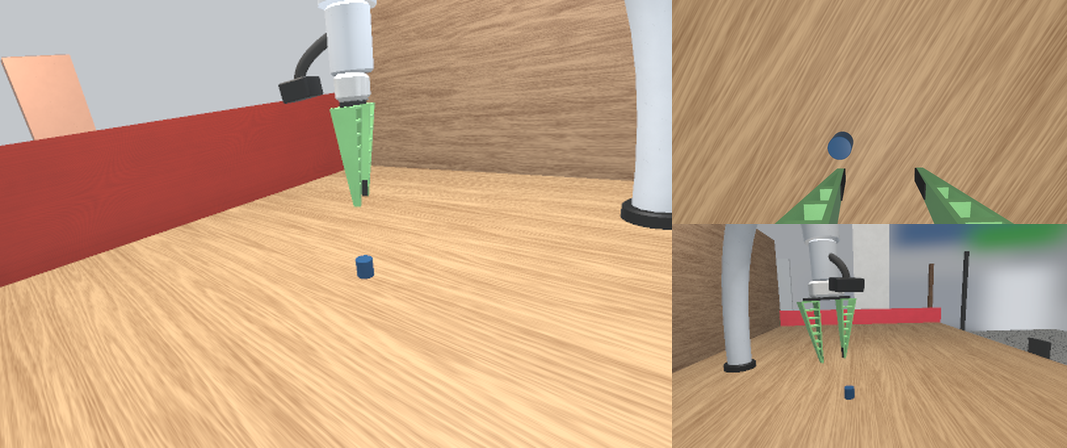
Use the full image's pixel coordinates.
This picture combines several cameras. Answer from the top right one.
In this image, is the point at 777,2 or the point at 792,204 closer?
the point at 777,2

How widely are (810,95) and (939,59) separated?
13.6cm

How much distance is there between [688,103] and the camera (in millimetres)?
227

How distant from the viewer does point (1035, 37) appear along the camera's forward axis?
0.713ft

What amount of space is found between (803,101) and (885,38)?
10.5 cm

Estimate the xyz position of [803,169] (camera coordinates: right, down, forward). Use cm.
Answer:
(-7.1, 6.2, 23.4)

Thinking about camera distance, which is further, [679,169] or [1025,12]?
[679,169]

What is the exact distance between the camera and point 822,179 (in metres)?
0.235

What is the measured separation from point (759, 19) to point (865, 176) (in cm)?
19.3

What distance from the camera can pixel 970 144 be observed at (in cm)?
23.0

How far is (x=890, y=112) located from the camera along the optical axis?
0.227 metres

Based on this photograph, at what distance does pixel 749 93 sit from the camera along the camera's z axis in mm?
225

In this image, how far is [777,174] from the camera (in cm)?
23.5

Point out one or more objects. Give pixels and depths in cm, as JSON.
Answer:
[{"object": "cylinder", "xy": [841, 145], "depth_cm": 20.6}]

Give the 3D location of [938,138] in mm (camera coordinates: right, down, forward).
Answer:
(73, 28, 229)

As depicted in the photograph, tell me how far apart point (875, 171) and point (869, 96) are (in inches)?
3.16

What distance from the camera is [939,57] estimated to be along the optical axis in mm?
220
